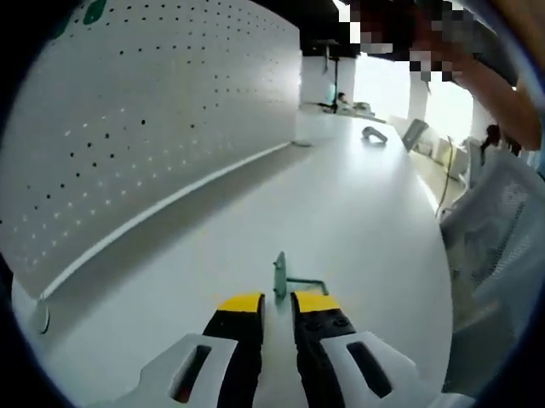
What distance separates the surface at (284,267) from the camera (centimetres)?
14.7 centimetres.

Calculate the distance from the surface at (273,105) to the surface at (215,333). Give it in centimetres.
43.0 centimetres.

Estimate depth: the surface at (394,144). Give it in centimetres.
65.9 centimetres.

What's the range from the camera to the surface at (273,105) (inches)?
14.8 inches.

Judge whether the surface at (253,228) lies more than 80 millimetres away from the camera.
Yep.

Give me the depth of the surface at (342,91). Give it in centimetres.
418.7 centimetres.

